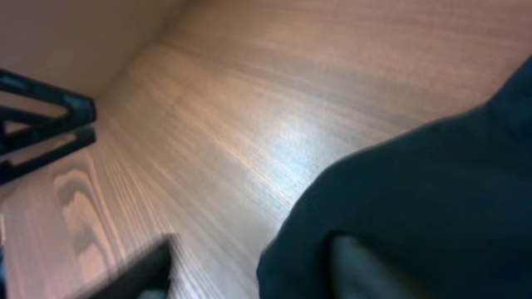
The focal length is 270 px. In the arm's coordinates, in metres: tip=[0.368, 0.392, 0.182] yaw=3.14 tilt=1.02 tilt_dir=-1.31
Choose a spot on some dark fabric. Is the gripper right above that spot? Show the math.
Dark fabric: at (427, 195)
Going straight down, the gripper lands at: (344, 285)
Gap right in the image ≈ 0.086 m
Gap up in the image ≈ 0.071 m
Image right, in the arm's axes = (cos(yaw), sin(yaw)) = (cos(3.14), sin(3.14)) = (-1.000, 0.002)
Image up, in the arm's axes = (-sin(yaw), cos(yaw)) = (-0.002, -1.000)
Move = gap right · image right + gap up · image up = 0.086 · (-1.000, 0.002) + 0.071 · (-0.002, -1.000) = (-0.086, -0.071) m
Target = tip + move = (0.368, 0.392) + (-0.086, -0.071) = (0.282, 0.321) m
Length of the move = √((-0.086)² + (-0.071)²) = 0.112 m
Lined up (within 0.02 m)? 0.112 ≥ 0.02, so no
